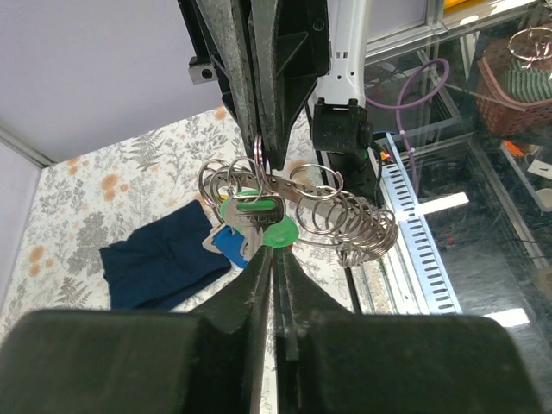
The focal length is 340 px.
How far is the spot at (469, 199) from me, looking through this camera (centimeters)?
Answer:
Roughly 51.1 centimeters.
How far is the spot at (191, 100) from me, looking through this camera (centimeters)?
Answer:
Roughly 81.7 centimeters.
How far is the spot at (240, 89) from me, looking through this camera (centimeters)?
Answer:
Roughly 12.6 centimeters.
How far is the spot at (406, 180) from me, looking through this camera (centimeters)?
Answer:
Roughly 55.8 centimeters.
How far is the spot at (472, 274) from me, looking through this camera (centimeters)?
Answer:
Roughly 46.1 centimeters.
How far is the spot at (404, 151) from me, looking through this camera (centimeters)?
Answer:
Roughly 58.5 centimeters.
